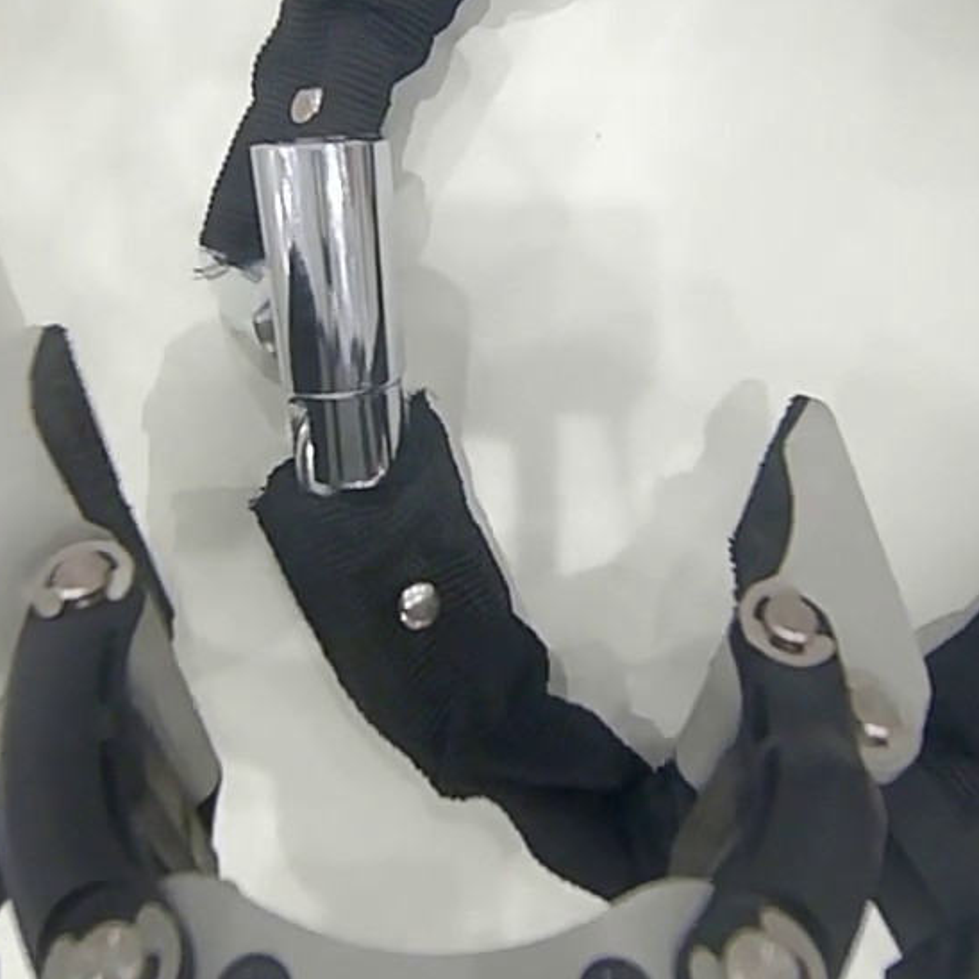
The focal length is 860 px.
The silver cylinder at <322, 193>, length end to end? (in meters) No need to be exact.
Roughly 0.05 meters.
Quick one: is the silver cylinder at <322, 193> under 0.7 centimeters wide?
no
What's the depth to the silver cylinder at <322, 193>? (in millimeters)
Around 112 millimeters.
